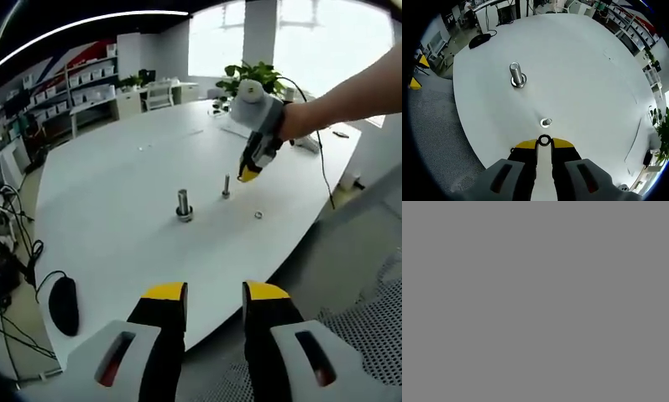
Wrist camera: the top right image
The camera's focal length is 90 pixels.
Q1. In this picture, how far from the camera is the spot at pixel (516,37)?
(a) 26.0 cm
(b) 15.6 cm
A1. a

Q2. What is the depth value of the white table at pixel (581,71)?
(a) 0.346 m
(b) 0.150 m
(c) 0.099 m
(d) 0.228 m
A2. d

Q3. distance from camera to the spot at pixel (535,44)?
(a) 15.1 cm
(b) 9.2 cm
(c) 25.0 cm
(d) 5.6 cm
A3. c

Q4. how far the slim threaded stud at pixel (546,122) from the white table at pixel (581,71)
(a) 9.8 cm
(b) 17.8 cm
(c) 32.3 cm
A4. b

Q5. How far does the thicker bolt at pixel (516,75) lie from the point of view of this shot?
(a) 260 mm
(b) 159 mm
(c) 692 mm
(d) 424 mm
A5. b

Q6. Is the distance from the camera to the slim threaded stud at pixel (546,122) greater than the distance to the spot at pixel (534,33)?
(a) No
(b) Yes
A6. a

